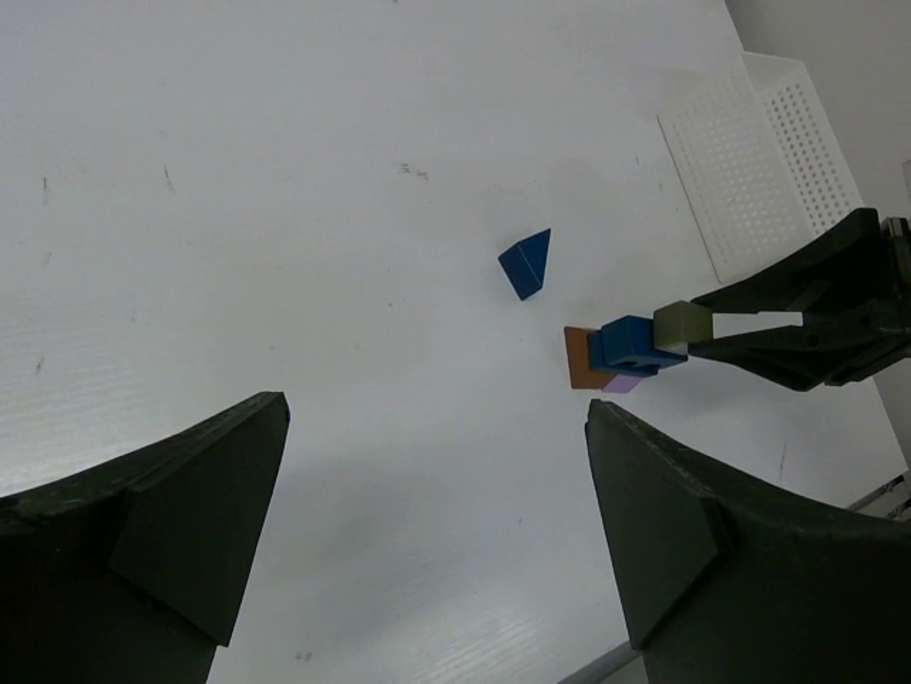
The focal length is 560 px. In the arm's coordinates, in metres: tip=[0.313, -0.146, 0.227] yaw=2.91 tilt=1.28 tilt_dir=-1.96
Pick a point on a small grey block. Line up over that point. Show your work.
Small grey block: pixel (681, 324)
Going straight down, the gripper lands at: (276, 486)
Error right in the picture ~ 0.237 m
Error up in the picture ~ 0.112 m
Picture right, in the arm's axes = (cos(yaw), sin(yaw)) = (cos(2.91), sin(2.91)) = (-0.973, 0.230)
Picture up, in the arm's axes = (-sin(yaw), cos(yaw)) = (-0.230, -0.973)
Move = error right * picture right + error up * picture up = 0.237 * (-0.973, 0.230) + 0.112 * (-0.230, -0.973) = (-0.256, -0.054) m
Target = tip + move = (0.313, -0.146) + (-0.256, -0.054) = (0.057, -0.200) m
Length of the move = sqrt((-0.256)**2 + (-0.054)**2) = 0.262 m
Lined up already (within 0.02 m)? 0.262 >= 0.02, so no
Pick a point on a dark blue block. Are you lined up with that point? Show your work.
Dark blue block: pixel (523, 262)
Going straight down, the gripper lands at: (276, 486)
Error right in the picture ~ 0.158 m
Error up in the picture ~ 0.174 m
Picture right, in the arm's axes = (cos(yaw), sin(yaw)) = (cos(2.91), sin(2.91)) = (-0.973, 0.230)
Picture up, in the arm's axes = (-sin(yaw), cos(yaw)) = (-0.230, -0.973)
Move = error right * picture right + error up * picture up = 0.158 * (-0.973, 0.230) + 0.174 * (-0.230, -0.973) = (-0.194, -0.133) m
Target = tip + move = (0.313, -0.146) + (-0.194, -0.133) = (0.119, -0.279) m
Length of the move = sqrt((-0.194)**2 + (-0.133)**2) = 0.235 m
Lined up (within 0.02 m)? 0.235 >= 0.02, so no
